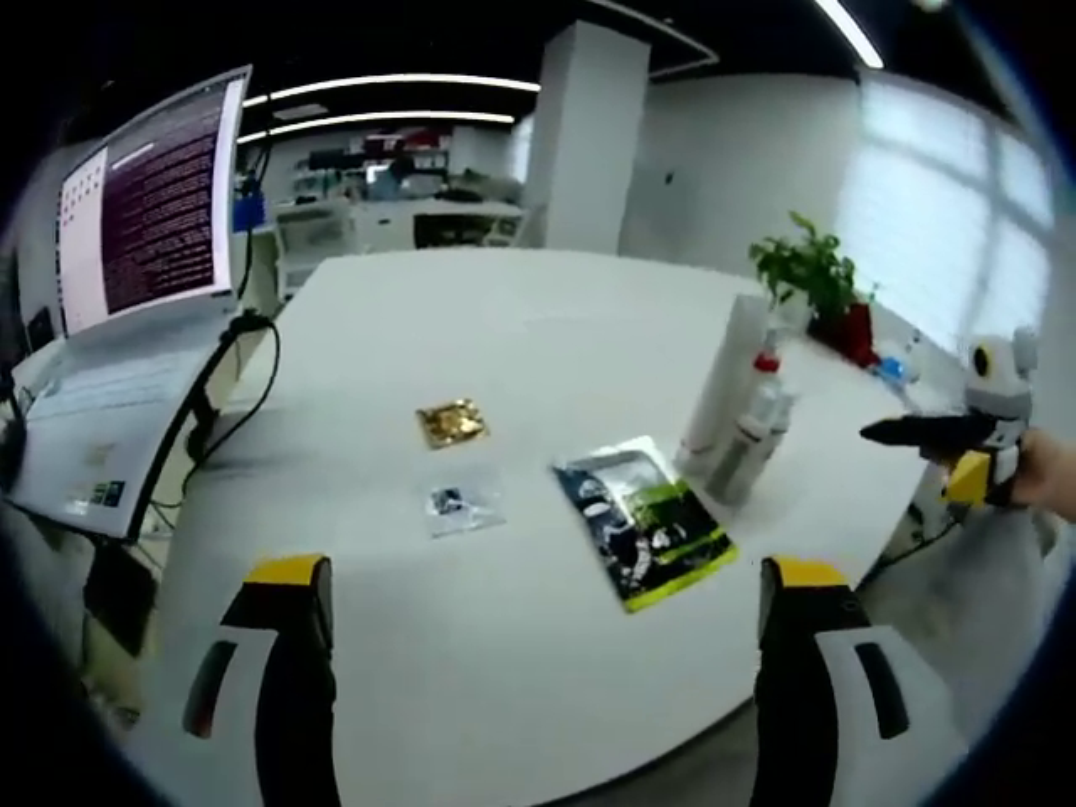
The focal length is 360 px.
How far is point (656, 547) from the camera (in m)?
0.262
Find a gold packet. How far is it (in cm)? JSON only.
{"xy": [448, 422], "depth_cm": 36.0}
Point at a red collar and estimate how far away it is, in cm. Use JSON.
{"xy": [767, 360], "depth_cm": 28.8}
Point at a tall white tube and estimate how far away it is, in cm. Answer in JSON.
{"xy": [727, 379], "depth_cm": 27.2}
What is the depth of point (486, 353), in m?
0.489
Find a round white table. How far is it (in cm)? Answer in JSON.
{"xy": [505, 337], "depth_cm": 54.3}
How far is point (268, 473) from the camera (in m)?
0.260
